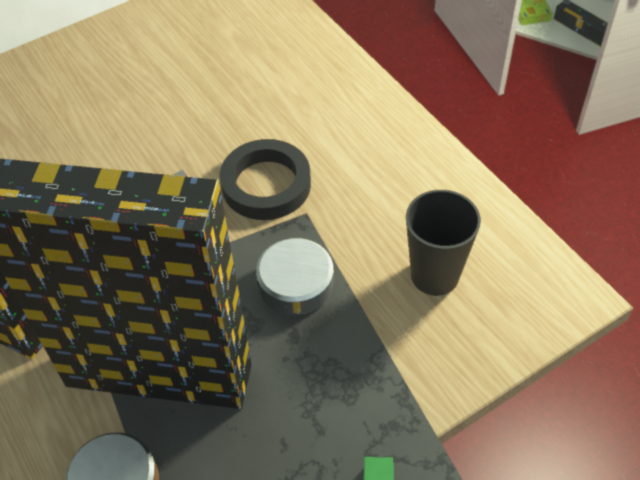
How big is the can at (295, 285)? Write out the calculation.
True size ≈ 8.6 cm
Edge pixels: (292, 239), (297, 314)
Apparent size = √((297 - 292)² + (314 - 239)²) = 75 px
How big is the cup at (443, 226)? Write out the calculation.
True size ≈ 12.0 cm
Edge pixels: (443, 189), (443, 294)
Apparent size = 294 - 189 = 105 px
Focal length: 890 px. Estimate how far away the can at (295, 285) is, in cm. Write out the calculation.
Distance = focal length × true size / apparent size = 890 × 8.6 / 75 = 102.1 cm
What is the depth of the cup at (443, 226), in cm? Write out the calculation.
Distance = focal length × true size / apparent size = 890 × 12.0 / 105 = 101.7 cm
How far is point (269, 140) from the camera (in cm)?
110.4
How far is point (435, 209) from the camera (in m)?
0.961
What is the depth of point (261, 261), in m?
0.980
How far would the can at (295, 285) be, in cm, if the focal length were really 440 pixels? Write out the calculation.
Distance = focal length × true size / apparent size = 440 × 8.6 / 75 = 50.5 cm
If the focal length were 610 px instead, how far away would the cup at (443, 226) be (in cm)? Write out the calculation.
Distance = focal length × true size / apparent size = 610 × 12.0 / 105 = 69.7 cm
